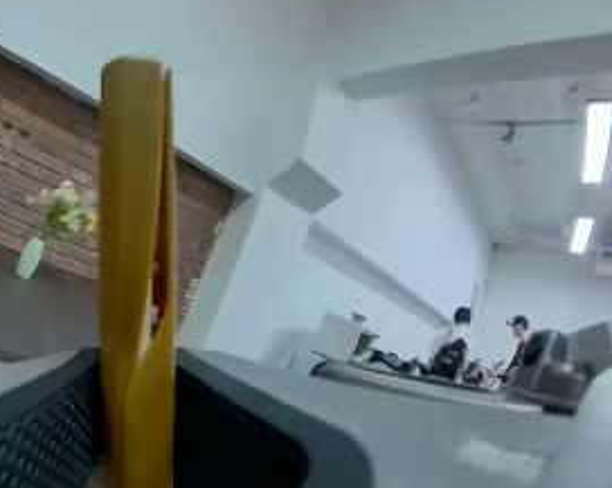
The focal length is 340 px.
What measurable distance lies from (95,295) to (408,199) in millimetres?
2699

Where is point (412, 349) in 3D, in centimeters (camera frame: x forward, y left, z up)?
(416.6, -124.1, -118.1)

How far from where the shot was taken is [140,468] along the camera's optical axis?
3.35 inches

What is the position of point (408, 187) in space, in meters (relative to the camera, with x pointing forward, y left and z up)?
(3.118, -0.888, 0.457)

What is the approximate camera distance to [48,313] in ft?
2.11

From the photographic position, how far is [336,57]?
1.81 meters

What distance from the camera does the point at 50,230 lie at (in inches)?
30.90

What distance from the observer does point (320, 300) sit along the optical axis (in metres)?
2.43

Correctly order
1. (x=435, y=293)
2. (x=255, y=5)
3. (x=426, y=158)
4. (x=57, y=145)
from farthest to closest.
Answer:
(x=435, y=293) > (x=426, y=158) > (x=255, y=5) > (x=57, y=145)

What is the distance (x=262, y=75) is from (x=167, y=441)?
1766mm

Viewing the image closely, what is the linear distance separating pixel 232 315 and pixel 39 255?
0.98m

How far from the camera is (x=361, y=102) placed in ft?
6.39

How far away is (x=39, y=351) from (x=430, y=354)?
4793 millimetres

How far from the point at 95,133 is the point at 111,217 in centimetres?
134.6

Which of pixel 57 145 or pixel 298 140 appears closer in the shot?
pixel 57 145

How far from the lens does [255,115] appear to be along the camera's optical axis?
63.10 inches

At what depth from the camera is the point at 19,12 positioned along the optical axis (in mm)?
673

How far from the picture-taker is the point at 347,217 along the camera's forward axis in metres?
2.37

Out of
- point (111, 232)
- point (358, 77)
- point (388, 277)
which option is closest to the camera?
point (111, 232)

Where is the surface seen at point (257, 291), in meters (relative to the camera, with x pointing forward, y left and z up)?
(1.722, 0.228, -0.235)

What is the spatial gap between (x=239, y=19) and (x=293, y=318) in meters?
1.74

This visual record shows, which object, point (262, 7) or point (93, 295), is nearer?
point (93, 295)
